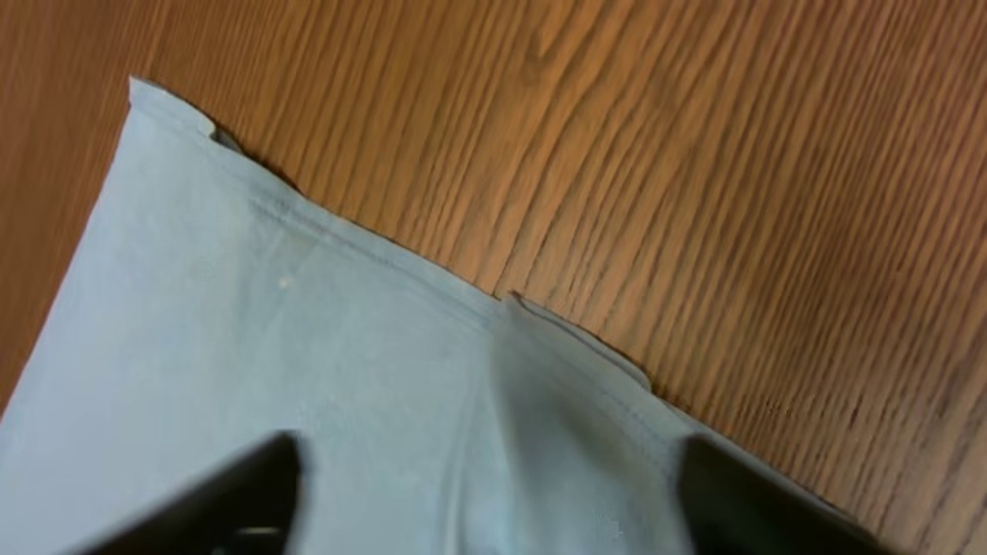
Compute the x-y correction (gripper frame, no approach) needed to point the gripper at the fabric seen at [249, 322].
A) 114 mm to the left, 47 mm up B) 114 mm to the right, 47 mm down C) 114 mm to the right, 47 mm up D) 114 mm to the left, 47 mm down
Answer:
D
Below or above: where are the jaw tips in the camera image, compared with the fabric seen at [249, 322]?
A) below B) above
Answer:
A
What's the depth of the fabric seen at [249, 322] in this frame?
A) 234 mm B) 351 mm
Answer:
A
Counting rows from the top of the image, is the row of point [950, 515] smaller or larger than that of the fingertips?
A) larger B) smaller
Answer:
A
